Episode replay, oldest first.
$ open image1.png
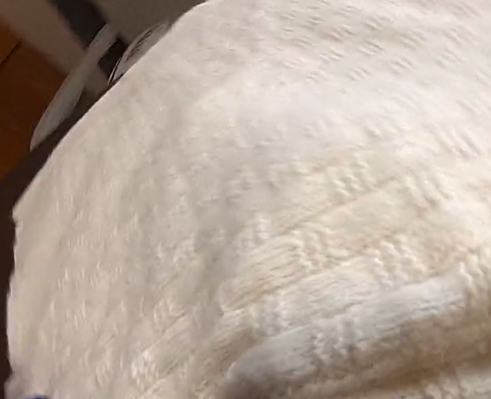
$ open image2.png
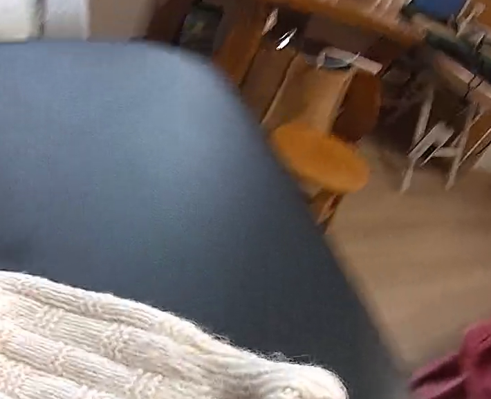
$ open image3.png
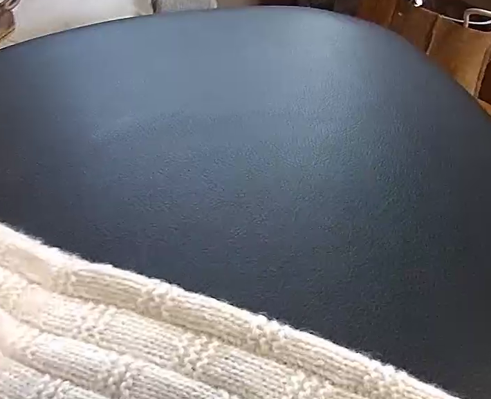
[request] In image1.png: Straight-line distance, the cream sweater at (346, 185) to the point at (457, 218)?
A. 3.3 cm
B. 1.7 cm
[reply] A
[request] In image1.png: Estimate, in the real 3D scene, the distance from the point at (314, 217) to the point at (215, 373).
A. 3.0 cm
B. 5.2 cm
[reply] B
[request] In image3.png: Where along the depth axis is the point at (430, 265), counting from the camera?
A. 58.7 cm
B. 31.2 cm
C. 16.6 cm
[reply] C
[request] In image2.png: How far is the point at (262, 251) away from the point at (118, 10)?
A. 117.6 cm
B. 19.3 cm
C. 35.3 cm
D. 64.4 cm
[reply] A
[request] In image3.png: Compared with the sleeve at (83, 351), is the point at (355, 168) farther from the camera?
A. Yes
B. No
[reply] A
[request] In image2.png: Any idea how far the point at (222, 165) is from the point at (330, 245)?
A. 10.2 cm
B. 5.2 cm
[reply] A
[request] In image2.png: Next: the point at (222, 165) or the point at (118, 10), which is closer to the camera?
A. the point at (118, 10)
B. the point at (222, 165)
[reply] B
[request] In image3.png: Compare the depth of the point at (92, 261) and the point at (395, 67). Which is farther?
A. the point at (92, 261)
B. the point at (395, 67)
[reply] B
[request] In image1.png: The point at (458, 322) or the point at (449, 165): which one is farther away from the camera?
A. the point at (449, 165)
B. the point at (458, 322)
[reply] A
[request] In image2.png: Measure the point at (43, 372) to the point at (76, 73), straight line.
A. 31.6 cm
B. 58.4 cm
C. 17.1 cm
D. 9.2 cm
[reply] A
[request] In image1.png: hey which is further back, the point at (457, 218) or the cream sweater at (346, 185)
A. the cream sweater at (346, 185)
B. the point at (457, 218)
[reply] A
